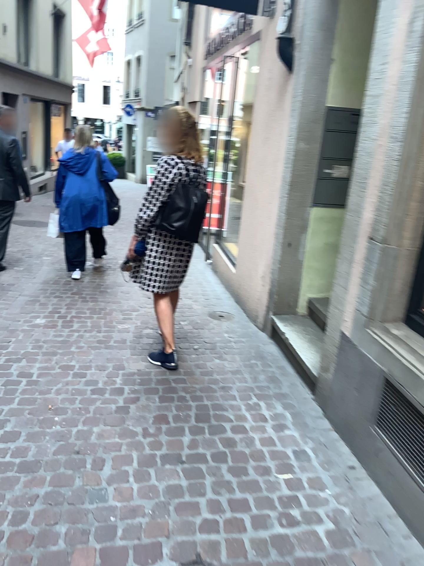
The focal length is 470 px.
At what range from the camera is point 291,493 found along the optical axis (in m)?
1.98

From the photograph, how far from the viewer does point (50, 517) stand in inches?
69.4

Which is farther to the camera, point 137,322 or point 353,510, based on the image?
point 137,322

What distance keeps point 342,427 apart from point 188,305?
229cm

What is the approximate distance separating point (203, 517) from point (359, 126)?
6.26 feet

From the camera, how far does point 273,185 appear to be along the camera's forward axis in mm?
3773

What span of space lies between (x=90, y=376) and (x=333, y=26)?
2717mm

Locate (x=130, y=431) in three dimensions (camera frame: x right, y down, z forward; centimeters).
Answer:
(-40, 77, 235)

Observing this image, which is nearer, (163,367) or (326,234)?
(163,367)

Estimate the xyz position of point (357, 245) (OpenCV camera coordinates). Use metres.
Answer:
(0.71, -0.15, 2.28)

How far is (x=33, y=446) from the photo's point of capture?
7.14 feet

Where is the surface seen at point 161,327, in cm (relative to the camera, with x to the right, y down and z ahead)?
(-33, 33, 306)

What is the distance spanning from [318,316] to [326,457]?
133 cm

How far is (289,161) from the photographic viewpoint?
3.27m

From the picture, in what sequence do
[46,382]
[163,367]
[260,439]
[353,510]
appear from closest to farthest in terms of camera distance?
[353,510] < [260,439] < [46,382] < [163,367]

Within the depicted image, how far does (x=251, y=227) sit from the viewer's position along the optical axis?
4.22 metres

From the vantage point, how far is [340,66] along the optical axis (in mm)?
3090

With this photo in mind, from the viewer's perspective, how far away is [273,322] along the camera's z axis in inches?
140

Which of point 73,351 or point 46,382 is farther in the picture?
point 73,351

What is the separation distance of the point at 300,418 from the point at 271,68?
2.79 meters

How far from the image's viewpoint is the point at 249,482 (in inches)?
80.1

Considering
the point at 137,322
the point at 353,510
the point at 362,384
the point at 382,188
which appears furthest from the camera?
the point at 137,322

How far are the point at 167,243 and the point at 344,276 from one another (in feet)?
3.63
